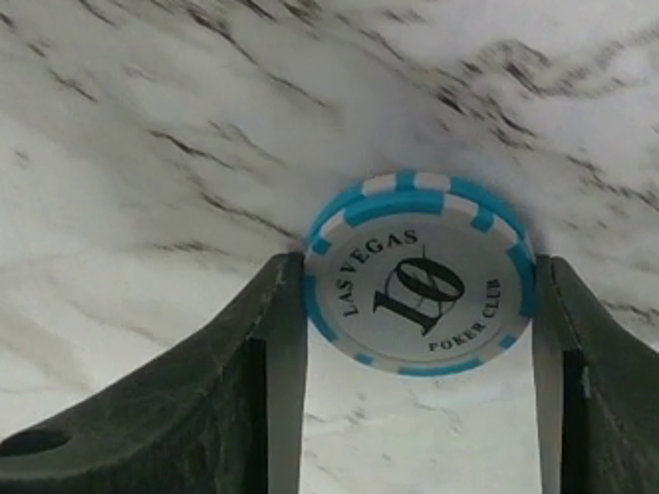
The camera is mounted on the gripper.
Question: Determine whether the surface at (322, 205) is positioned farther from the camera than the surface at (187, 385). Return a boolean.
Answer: True

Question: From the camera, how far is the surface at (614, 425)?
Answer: 76 mm

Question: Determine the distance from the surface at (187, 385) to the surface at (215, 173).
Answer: 58 mm

